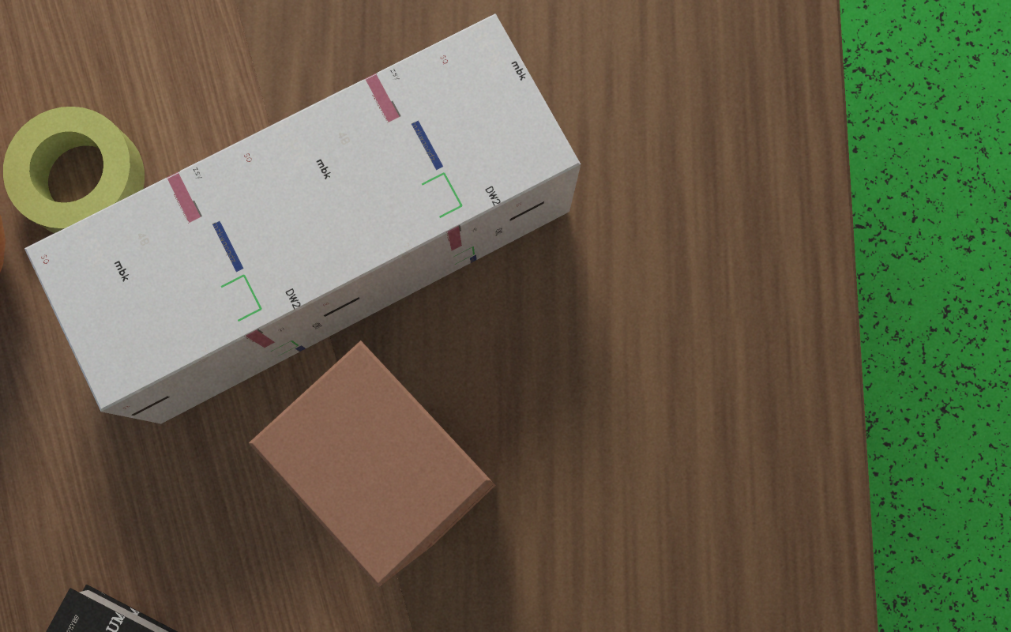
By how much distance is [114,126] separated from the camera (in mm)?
456

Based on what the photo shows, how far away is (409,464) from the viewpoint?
0.253 m

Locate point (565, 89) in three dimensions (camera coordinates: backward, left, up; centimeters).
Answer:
(-48.0, -2.7, 10.4)

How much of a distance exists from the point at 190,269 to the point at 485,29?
0.146m

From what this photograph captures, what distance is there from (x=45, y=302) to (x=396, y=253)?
177 millimetres

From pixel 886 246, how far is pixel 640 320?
2.889 ft

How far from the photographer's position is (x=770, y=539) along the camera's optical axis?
1.467 feet

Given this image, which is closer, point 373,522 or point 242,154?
point 373,522

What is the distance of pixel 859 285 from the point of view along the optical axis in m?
1.238

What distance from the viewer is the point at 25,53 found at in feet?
1.580

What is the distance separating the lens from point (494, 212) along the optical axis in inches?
15.92

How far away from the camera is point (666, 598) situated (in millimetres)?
443

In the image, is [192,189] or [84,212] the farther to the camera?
[84,212]

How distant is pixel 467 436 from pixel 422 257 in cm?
8.7

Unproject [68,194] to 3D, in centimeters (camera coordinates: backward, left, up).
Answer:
(-47.1, 19.6, 5.4)

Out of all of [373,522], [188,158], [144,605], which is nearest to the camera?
[373,522]

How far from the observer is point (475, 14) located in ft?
1.595
